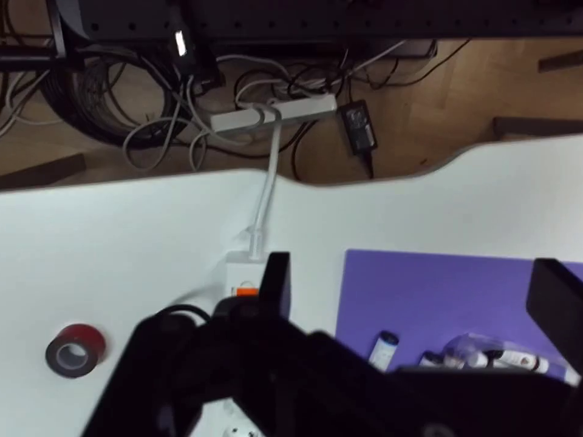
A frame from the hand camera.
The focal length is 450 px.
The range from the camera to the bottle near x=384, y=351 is 20.4 inches.
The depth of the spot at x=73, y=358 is 19.5 inches.
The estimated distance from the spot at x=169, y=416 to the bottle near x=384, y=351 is 18.5 inches.
